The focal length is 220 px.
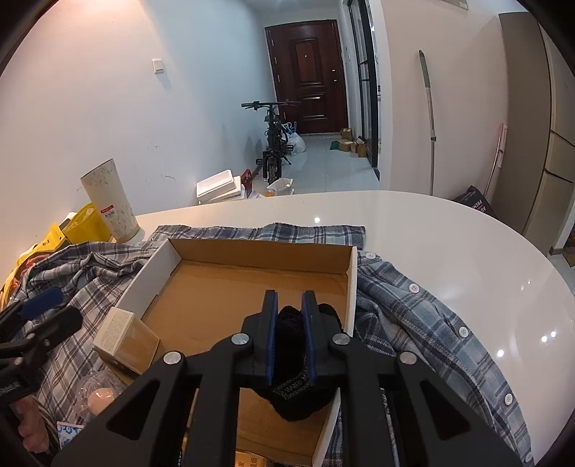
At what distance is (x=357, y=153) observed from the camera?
2.631 metres

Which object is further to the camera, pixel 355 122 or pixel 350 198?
pixel 355 122

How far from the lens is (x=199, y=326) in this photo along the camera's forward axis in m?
0.203

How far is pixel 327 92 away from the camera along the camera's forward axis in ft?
10.215

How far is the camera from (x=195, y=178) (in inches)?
52.47

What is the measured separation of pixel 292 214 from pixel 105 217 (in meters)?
0.371

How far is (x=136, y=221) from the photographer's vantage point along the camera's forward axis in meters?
0.395

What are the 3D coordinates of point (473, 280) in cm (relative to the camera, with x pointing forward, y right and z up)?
(19.9, 23.4, -5.0)

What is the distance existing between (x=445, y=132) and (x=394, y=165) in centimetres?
42.8

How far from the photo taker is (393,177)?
126.0 cm

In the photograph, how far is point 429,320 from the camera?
149 mm

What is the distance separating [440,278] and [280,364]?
223mm

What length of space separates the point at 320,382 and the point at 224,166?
73.92 inches

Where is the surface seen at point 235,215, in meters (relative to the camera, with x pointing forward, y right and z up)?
(0.380, -0.089, 0.043)

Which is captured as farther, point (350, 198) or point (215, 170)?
point (215, 170)

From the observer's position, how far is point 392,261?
9.85 inches

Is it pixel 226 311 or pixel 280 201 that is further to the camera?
pixel 280 201
